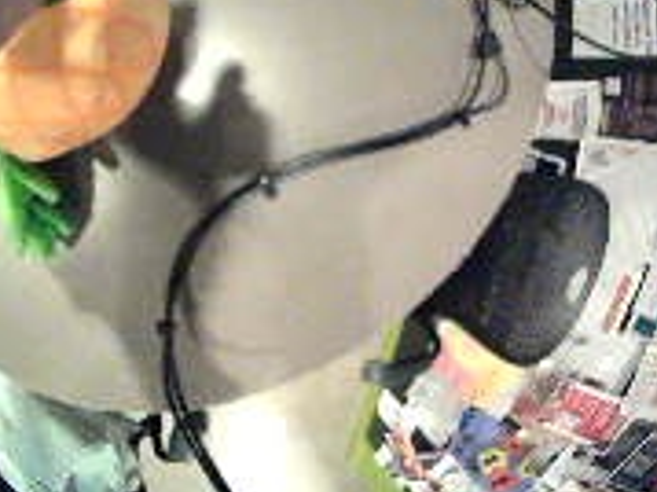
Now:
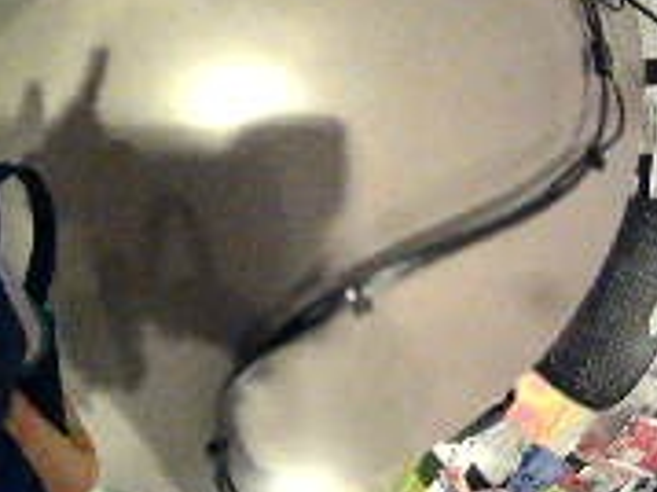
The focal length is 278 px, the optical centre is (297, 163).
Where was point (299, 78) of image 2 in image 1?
[236, 44]
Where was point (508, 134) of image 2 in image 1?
[393, 92]
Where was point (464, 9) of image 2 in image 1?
[365, 1]
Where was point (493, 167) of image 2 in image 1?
[378, 115]
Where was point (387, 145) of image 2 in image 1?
[293, 91]
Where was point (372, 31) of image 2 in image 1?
[289, 15]
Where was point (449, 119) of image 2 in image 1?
[341, 77]
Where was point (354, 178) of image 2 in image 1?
[269, 110]
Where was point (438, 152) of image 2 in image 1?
[331, 99]
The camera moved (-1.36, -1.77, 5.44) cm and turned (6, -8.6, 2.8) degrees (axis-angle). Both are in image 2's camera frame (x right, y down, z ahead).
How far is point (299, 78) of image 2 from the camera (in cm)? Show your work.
In image 1: (236, 44)
Lens distortion: too large to triangulate
Depth by eye ≈ 9.1 cm
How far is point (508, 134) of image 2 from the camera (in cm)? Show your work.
In image 1: (393, 92)
Lens distortion: too large to triangulate
Depth by eye ≈ 10.9 cm
